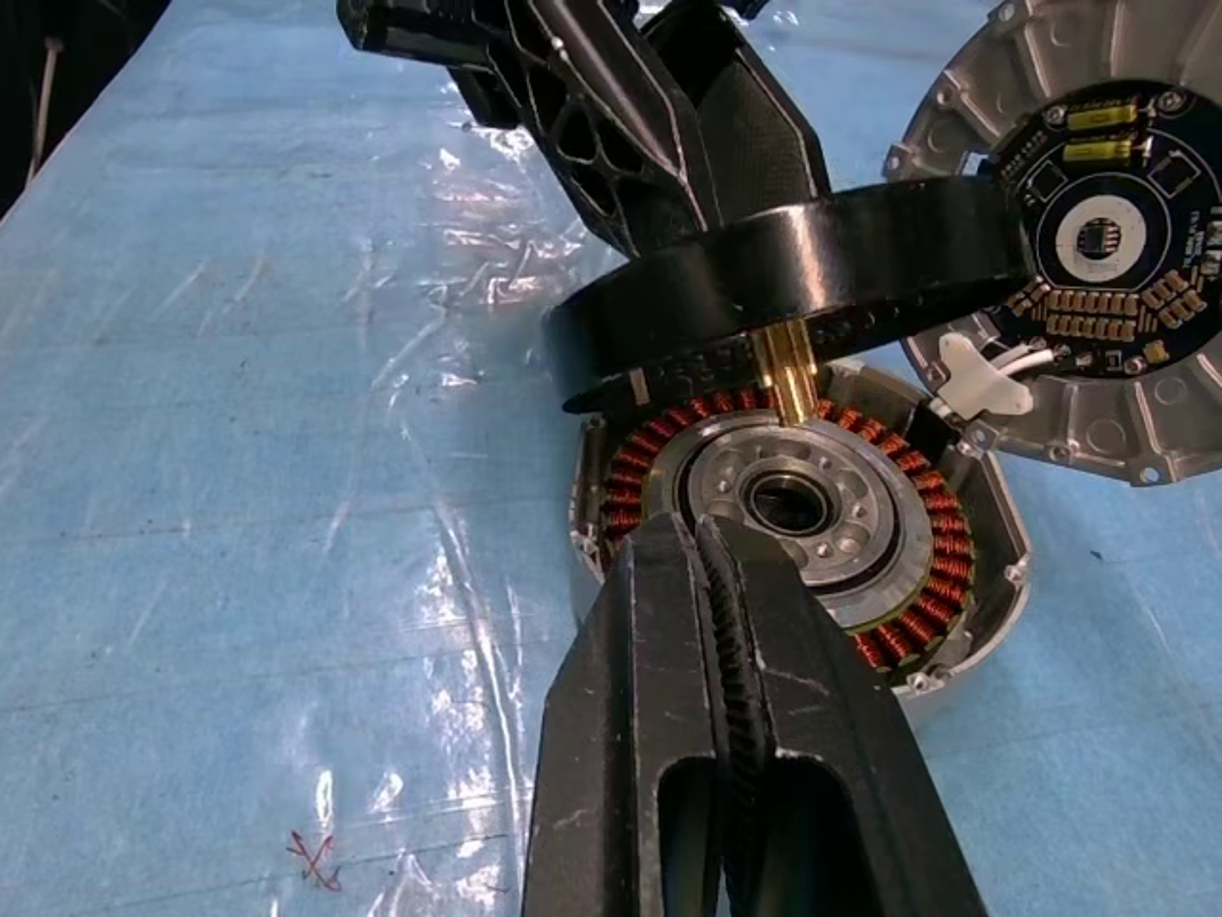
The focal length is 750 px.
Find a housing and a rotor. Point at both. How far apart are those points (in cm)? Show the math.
Housing: at (802, 516), depth ≈ 15.1 cm
Rotor: at (802, 287), depth ≈ 9.1 cm
Gap across the image ≈ 3.6 cm
Depth gap = 15.1 − 9.1 = 6.0 cm
Total distance = √(gap across the image² + depth gap²) = √(3.6² + 6.0²) = 7.0 cm
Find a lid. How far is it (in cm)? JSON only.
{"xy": [1108, 230], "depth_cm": 13.4}
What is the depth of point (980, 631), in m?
0.144
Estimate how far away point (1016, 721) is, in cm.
15.8
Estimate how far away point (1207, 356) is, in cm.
12.5
